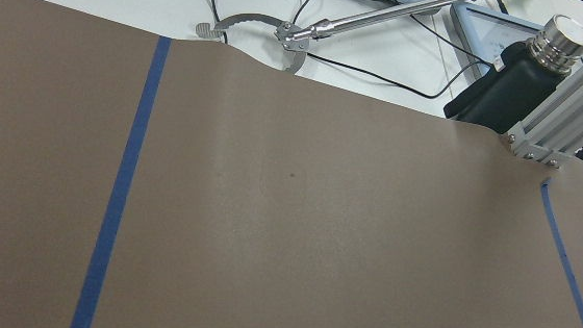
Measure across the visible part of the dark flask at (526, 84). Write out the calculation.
Physical span ≈ 6.5 cm
Edges: (499, 56), (542, 100)
Span in the image = √((542 − 499)² + (100 − 56)²) = 62 px
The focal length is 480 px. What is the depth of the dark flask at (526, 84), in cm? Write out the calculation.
Depth = focal length × physical span ÷ span in the image = 480 × 6.5 ÷ 62 = 50.3 cm
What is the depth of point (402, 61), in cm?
73.6
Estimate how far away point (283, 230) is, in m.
0.358
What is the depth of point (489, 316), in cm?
38.8
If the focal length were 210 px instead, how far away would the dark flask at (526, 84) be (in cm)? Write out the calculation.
Depth = focal length × physical span ÷ span in the image = 210 × 6.5 ÷ 62 = 22.0 cm
